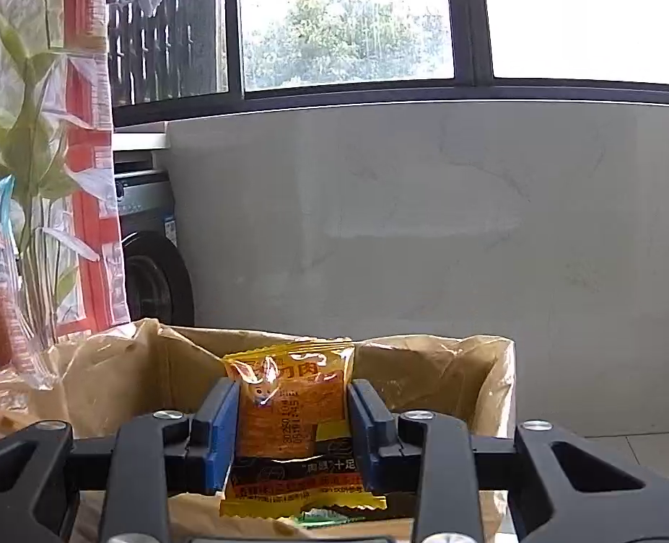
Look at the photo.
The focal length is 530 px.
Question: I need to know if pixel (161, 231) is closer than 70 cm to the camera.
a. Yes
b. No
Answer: b

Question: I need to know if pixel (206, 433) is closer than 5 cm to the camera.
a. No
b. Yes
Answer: a

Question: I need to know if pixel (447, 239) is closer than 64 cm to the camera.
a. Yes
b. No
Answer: b

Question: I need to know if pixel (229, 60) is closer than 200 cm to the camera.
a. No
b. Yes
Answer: b

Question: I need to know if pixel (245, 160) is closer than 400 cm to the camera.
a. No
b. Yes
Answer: b

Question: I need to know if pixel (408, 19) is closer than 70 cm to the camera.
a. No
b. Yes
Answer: a

